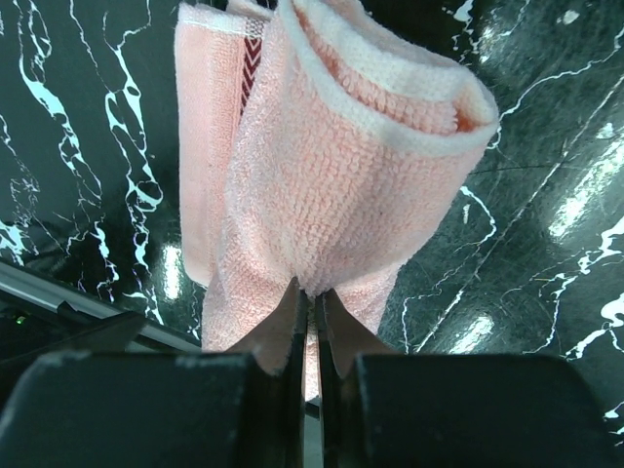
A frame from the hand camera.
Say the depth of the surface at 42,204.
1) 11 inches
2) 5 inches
1
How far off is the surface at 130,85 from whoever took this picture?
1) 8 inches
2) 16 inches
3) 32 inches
1
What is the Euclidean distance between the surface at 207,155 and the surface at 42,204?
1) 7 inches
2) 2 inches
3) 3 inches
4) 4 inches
1
